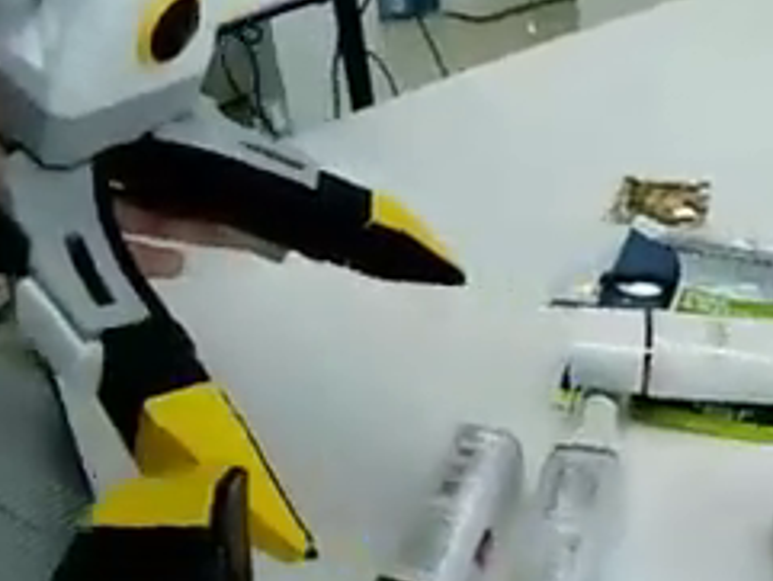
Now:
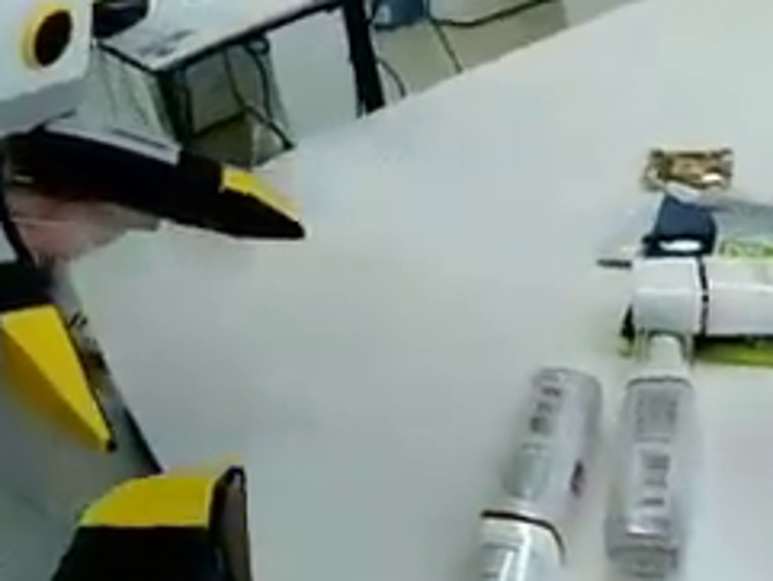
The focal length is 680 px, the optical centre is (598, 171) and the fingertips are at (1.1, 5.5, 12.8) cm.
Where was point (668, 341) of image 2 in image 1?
[604, 403]
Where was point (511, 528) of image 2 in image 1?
out of view
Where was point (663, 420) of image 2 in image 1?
[580, 497]
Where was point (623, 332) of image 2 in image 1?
[561, 385]
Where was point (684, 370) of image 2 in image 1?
[615, 438]
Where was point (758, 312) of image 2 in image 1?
[706, 377]
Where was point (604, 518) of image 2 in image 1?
out of view
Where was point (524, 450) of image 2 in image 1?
[430, 514]
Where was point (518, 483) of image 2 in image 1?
[418, 549]
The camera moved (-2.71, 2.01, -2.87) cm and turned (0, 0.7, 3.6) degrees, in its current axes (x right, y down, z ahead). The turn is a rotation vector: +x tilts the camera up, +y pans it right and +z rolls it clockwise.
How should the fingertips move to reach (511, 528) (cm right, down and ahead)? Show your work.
Match in image 1: out of view, so can't triangulate
Depth ≈ 21.6 cm
Right of the camera ≈ -3.1 cm
Down from the camera ≈ 12.6 cm
From the fingertips = (right, down, depth) - fingertips = (-3.1, 12.6, 21.6) - (1.1, 5.5, 12.8) = (-4.2, 7.1, 8.8) cm
If I closed now, would that point be between the fingertips? no
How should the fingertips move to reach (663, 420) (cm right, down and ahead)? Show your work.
Match in image 1: (580, 497)
Lens distortion: too large to triangulate
Depth ≈ 25.9 cm
Right of the camera ≈ 2.6 cm
Down from the camera ≈ 10.0 cm
From the fingertips = (right, down, depth) - fingertips = (2.6, 10.0, 25.9) - (1.1, 5.5, 12.8) = (1.5, 4.5, 13.1) cm
If I closed now, would that point be between the fingertips? no
